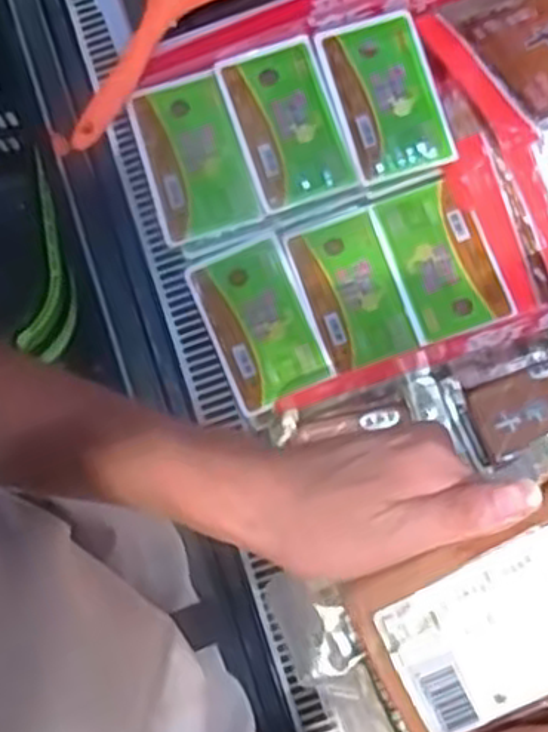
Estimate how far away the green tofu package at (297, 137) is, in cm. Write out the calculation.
Edges: (262, 50), (317, 203)
Real size ≈ 14.3 cm
Size in the image = √((317 - 262)² + (203 - 50)²) = 163 px
Focal length ≈ 940 px
Distance = focal length × real size / size in the image = 940 × 14.3 / 163 = 82.5 cm
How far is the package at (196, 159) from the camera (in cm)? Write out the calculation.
Edges: (171, 84), (218, 235)
Real size ≈ 13.9 cm
Size in the image = √((218 - 171)² + (235 - 84)²) = 158 px
Distance = focal length × real size / size in the image = 940 × 13.9 / 158 = 82.7 cm
